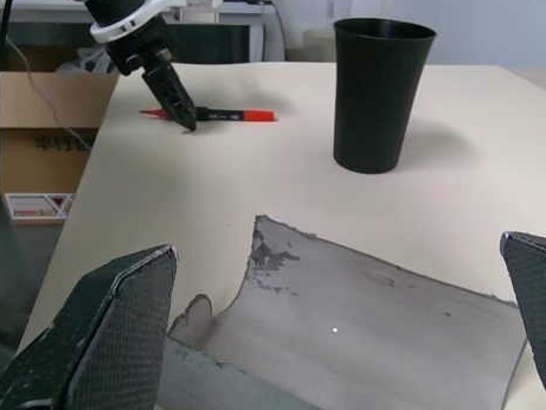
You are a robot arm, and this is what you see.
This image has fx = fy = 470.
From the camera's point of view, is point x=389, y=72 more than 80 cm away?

Nope.

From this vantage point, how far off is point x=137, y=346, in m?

It's about 0.077 m away.

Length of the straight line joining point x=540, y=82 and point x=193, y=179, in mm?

574 mm

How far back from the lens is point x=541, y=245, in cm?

8.5 cm or so.

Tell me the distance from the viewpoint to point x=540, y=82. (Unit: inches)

Close to 27.1 in.

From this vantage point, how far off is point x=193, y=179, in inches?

I'd estimate 15.6 in.

